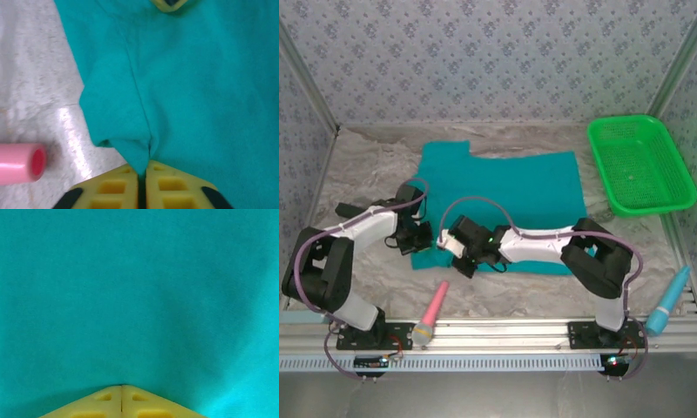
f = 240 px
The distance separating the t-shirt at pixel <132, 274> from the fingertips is 5.0 cm.
